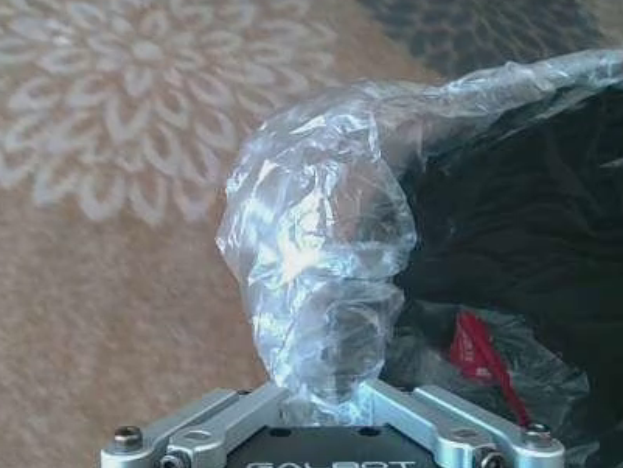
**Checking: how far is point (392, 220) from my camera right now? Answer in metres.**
0.159 metres

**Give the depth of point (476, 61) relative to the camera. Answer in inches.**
30.6 inches

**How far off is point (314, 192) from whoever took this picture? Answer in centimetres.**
15.8 centimetres

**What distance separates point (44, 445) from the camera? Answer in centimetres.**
42.0 centimetres

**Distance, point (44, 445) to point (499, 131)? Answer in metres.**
0.383 metres

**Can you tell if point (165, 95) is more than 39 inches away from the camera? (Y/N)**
N

